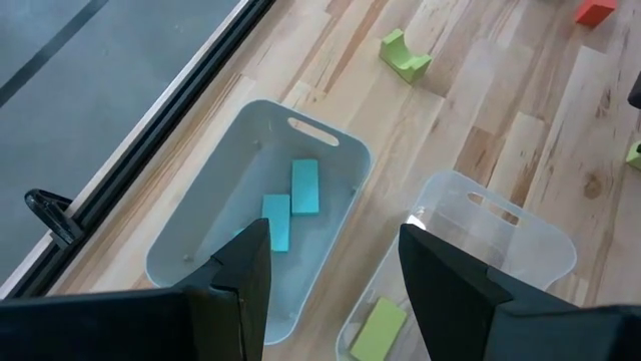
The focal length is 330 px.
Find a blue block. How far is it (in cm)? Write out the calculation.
Location: (305, 201)
Endpoints: (305, 159), (305, 214)
Apparent size = 214 − 159 = 55 px
Actual size ≈ 6.1 cm
Depth = focal length × actual size ÷ apparent size = 330 × 6.1 ÷ 55 = 36.6 cm
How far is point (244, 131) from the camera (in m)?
0.338
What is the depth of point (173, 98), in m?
0.394
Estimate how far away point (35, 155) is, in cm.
131.8
